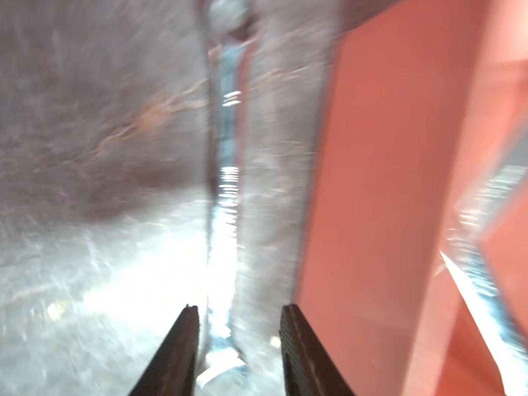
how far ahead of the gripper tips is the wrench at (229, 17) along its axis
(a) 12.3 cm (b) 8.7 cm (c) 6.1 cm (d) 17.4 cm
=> (b)
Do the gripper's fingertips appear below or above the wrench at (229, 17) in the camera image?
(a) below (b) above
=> (a)
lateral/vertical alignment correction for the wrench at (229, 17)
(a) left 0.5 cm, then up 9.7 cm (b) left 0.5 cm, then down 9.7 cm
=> (a)
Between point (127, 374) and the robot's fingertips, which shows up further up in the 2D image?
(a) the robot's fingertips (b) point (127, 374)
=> (a)
